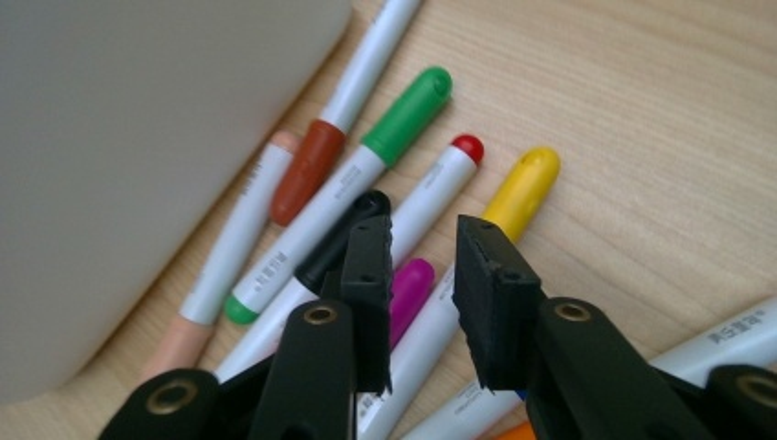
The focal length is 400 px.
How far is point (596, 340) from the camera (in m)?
0.06
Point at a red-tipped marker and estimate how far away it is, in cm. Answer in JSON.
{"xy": [437, 189], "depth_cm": 15.4}
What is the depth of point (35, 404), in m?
0.18
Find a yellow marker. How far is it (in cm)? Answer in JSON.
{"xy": [521, 189], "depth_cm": 14.6}
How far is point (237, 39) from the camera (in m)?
0.13
